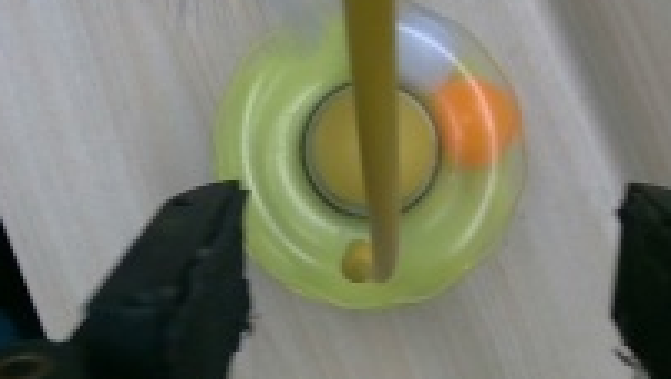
Measured from the camera, pixel x=543, y=1 is 25.1 centimeters away.
Pixel x=493, y=330 sits 24.4 centimeters from the camera.
From the lens, pixel x=436, y=364 is about 24.3 centimeters away.
In camera coordinates, pixel x=453, y=18 has a depth of 24.9 centimeters.
From where the picture was taken, pixel x=652, y=28 is about 25.1 centimeters away.
The camera is separated from pixel x=420, y=354 by 24.3 centimeters.
